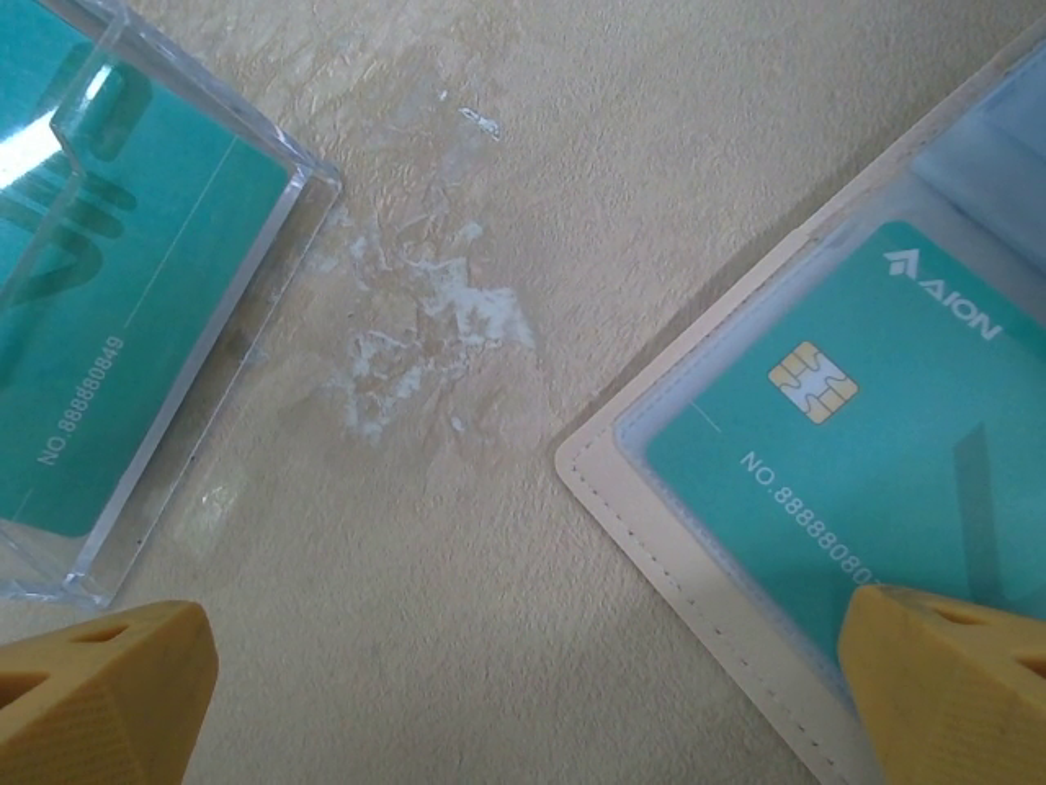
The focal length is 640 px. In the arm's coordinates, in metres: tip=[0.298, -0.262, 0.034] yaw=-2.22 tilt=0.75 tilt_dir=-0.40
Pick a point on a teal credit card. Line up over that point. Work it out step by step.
Teal credit card: at (867, 448)
Where the gripper would land: (545, 612)
Gap right in the picture ≈ 0.052 m
Gap up in the picture ≈ 0.026 m
Picture right, in the arm's axes = (cos(yaw), sin(yaw)) = (cos(-2.22), sin(-2.22)) = (-0.605, -0.797)
Picture up, in the arm's axes = (-sin(yaw), cos(yaw)) = (0.797, -0.605)
Move = gap right × picture right + gap up × picture up = 0.052 × (-0.605, -0.797) + 0.026 × (0.797, -0.605) = (-0.011, -0.057) m
New position = tip + move = (0.298, -0.262) + (-0.011, -0.057) = (0.287, -0.319) m
Length of the move = √((-0.011)² + (-0.057)²) = 0.058 m
Lined up already (within 0.02 m)? 0.058 ≥ 0.02, so no
